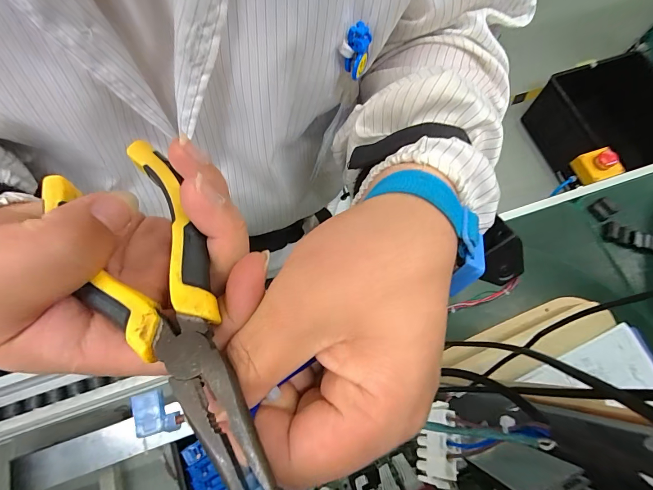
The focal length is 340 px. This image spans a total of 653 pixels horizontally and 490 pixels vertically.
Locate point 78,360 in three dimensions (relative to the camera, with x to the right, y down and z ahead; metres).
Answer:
(-0.091, 0.043, 0.125)

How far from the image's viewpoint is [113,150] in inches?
9.08

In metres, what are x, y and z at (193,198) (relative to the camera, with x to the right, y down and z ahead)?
(-0.053, -0.018, 0.134)

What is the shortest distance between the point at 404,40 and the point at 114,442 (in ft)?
3.117

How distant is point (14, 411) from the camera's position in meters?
0.602

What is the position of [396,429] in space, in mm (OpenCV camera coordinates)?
(23, 61, 112)

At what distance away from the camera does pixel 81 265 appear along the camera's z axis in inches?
4.61

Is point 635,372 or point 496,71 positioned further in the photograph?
point 635,372

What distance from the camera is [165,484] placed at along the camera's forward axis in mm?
1031

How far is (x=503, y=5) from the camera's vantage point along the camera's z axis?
0.227 meters

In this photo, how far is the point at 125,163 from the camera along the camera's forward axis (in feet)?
0.783

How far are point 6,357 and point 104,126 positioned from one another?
160mm

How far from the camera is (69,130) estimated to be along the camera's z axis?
0.215 meters

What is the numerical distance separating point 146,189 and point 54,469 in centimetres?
84.3

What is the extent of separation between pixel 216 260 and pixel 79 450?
902 mm

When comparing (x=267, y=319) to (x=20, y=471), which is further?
(x=20, y=471)

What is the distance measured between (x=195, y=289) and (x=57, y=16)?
0.157 m

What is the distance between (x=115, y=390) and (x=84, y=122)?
0.557 metres

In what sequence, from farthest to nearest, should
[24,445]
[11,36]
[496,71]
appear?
1. [24,445]
2. [496,71]
3. [11,36]

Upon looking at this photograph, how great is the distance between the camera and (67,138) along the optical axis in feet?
0.711

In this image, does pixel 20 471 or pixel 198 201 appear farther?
pixel 20 471

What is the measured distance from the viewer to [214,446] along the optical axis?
0.107 m

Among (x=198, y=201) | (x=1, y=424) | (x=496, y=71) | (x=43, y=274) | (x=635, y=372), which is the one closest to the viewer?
(x=43, y=274)
